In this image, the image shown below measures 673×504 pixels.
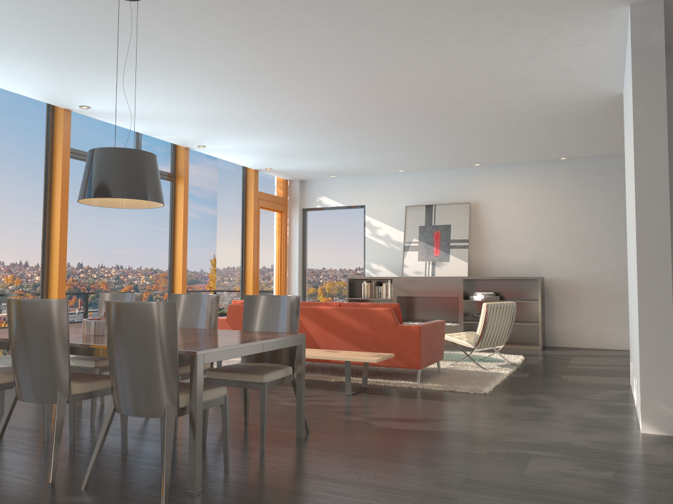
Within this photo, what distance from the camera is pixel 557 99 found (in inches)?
260

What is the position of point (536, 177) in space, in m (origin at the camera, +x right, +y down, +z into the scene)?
(3.45, -1.20, 10.06)

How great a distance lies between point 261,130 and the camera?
26.3 ft

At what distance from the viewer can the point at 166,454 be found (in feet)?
9.30

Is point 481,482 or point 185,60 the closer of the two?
point 481,482

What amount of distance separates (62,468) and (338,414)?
2.10 metres

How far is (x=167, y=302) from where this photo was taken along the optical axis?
290cm

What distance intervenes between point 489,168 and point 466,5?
20.7 feet

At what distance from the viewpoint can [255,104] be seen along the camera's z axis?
682 cm

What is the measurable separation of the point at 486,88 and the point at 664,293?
301 cm

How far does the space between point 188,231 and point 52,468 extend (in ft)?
21.3

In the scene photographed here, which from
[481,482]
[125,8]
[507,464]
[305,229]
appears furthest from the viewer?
[305,229]

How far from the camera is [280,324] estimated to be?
4287mm

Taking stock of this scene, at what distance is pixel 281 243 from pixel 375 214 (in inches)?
79.2

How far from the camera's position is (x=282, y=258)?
11.8 meters

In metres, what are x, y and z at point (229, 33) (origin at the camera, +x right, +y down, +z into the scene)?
(-0.90, -1.79, 4.88)

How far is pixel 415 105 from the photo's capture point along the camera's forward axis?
6874 mm

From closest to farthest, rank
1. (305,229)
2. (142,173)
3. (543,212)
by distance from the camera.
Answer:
(142,173)
(543,212)
(305,229)

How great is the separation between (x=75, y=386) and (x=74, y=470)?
1.53 feet

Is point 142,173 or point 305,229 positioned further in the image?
point 305,229

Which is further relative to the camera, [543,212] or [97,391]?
[543,212]

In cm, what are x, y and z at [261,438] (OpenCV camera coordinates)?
(-47, 120, 366)

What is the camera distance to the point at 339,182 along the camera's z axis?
11.7 m
